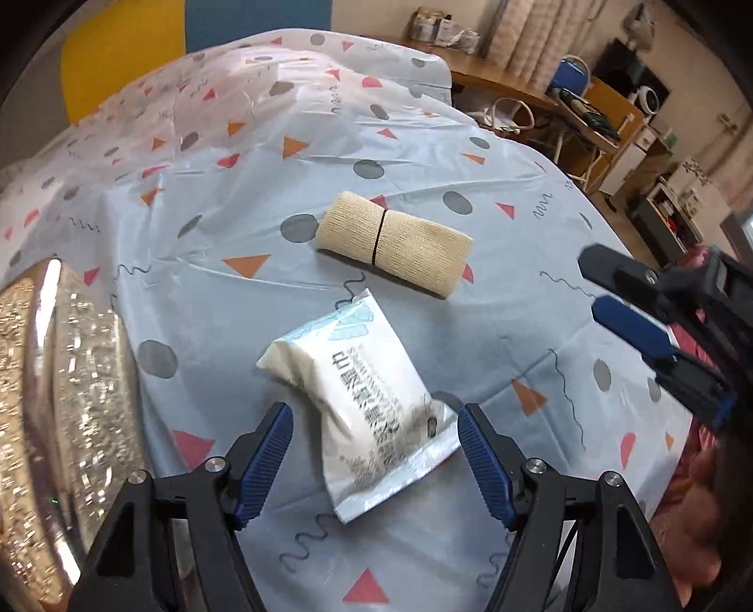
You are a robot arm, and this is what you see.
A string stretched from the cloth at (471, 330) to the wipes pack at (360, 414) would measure 4.3 inches.
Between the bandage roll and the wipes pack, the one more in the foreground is the wipes pack.
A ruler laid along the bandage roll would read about 4.2 inches.
